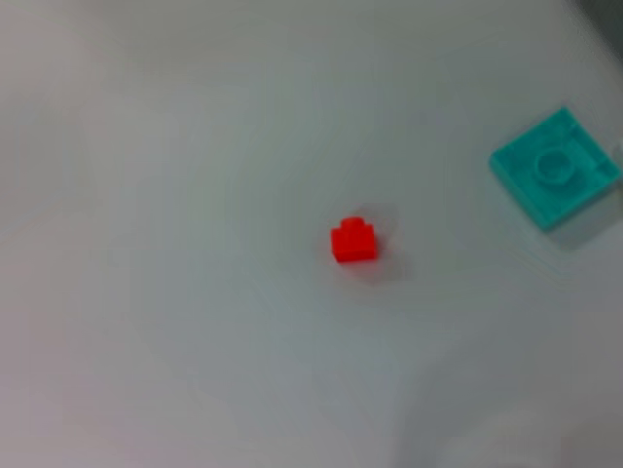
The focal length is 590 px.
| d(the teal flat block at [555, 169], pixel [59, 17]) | 23 centimetres. |
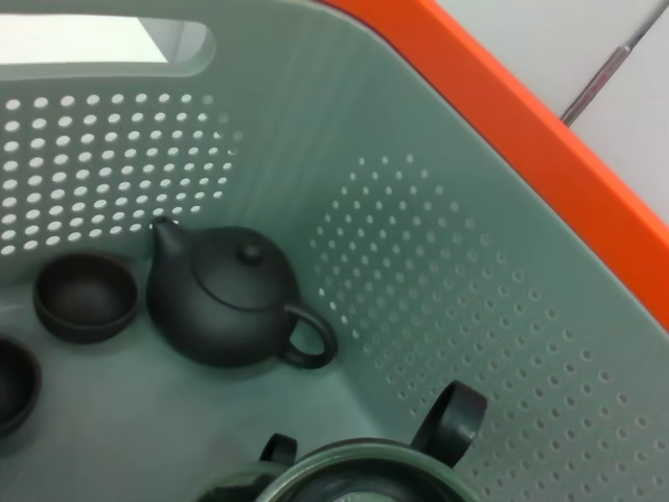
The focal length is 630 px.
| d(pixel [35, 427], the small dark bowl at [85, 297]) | 7 centimetres. |
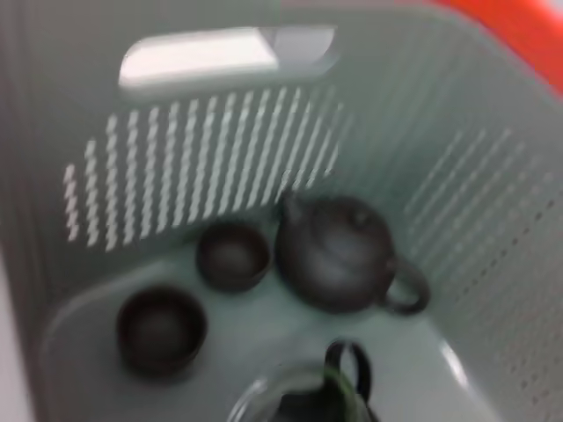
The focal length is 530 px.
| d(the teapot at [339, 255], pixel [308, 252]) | 2 centimetres. |
